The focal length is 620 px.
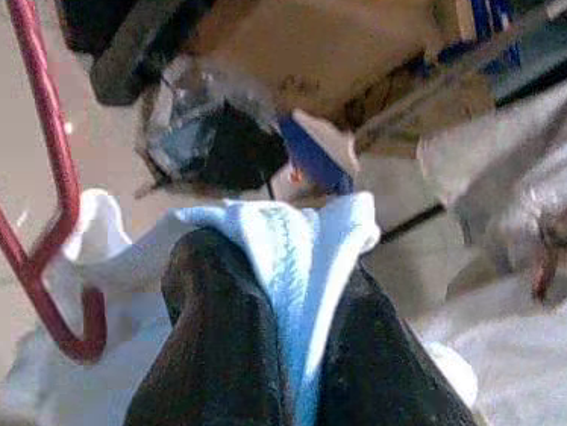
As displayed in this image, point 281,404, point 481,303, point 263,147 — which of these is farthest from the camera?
point 263,147

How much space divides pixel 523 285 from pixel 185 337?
2.849ft

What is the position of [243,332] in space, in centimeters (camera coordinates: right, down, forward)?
(-0.5, 1.3, 6.6)

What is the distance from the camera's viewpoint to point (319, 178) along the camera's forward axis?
4.567ft

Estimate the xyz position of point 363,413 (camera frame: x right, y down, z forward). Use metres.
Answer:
(0.008, 0.020, 0.063)

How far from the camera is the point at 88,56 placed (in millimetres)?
1243

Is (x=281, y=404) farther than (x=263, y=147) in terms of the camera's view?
No

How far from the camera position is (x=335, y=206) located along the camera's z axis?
0.286 ft

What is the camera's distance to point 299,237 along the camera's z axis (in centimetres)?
7.9

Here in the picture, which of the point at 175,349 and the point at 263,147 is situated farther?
the point at 263,147

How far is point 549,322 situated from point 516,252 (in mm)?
102

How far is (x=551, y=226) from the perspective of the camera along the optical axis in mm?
843

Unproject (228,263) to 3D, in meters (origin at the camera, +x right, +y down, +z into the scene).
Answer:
(-0.007, 0.006, 0.077)

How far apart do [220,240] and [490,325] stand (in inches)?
34.43

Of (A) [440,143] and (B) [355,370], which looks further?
(A) [440,143]

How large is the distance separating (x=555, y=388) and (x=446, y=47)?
0.738m

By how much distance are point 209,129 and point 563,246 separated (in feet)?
2.107

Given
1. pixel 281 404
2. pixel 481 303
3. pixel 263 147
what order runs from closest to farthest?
pixel 281 404 < pixel 481 303 < pixel 263 147

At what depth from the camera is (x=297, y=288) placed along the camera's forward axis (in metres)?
0.075

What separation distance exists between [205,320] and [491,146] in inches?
36.06

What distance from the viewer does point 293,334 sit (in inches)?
2.85

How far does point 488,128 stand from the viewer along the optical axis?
91.3cm

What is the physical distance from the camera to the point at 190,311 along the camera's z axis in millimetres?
72
